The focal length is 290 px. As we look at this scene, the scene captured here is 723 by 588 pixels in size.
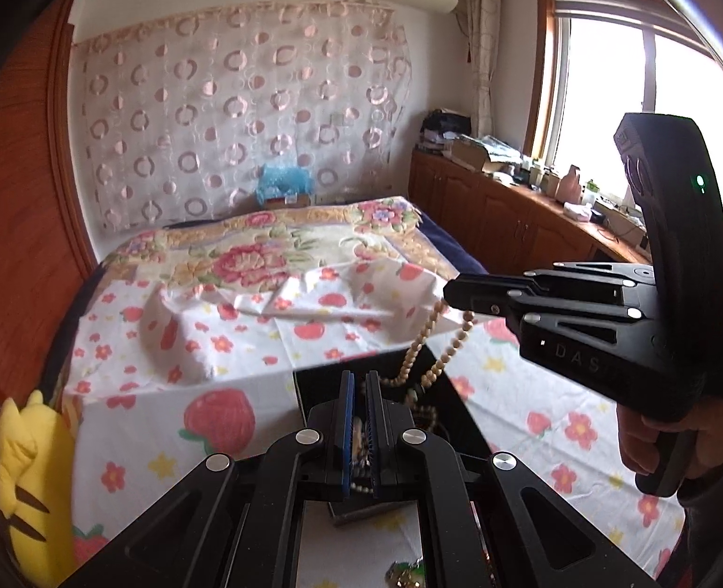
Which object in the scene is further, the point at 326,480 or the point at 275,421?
the point at 275,421

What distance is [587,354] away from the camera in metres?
0.078

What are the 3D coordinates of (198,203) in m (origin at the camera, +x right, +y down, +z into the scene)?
(-1.091, -0.623, 1.666)

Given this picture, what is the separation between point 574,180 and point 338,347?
4.799 feet

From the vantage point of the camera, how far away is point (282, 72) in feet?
4.529

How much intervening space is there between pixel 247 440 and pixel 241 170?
1874mm

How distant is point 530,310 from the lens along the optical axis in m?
0.115

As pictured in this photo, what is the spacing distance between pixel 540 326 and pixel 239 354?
0.610m

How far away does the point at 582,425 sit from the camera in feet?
0.812

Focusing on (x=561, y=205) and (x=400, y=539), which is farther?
(x=561, y=205)

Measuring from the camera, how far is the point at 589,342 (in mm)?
78

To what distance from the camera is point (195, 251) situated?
3.323 ft

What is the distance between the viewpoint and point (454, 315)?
64.8cm

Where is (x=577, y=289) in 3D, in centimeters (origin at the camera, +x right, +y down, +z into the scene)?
(12.1, -0.4, 12.9)

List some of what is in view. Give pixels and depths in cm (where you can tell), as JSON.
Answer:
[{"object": "black jewelry tray", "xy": [454, 411], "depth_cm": 22.5}, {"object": "long tan bead necklace", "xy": [413, 354]}, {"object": "yellow plush toy", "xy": [22, 477]}]

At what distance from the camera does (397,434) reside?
8.5 centimetres

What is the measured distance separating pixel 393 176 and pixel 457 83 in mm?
986
